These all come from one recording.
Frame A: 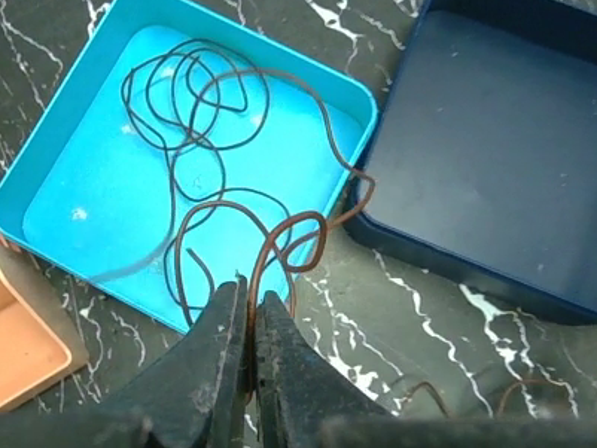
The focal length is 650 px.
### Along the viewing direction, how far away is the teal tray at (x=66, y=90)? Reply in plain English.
0.391 m, roughly.

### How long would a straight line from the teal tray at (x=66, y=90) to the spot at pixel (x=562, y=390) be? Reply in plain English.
It's about 0.369 m.

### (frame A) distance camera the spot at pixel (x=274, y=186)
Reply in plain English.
Roughly 0.439 m.

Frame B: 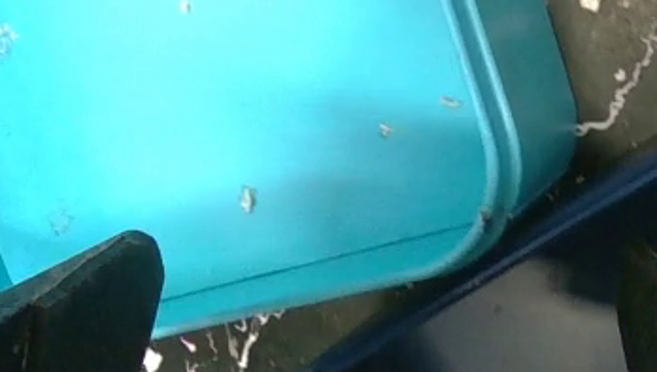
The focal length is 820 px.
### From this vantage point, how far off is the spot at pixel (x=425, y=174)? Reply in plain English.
It's 0.197 m away.

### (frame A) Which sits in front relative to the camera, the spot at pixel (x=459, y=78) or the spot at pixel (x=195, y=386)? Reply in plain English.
The nearer one is the spot at pixel (x=195, y=386).

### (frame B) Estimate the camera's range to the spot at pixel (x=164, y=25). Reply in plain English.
It's roughly 0.223 m from the lens.

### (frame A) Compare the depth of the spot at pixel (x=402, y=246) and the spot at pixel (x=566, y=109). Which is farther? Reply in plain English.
The more distant is the spot at pixel (x=566, y=109).

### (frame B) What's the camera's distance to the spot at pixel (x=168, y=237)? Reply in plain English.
I'd estimate 0.236 m.

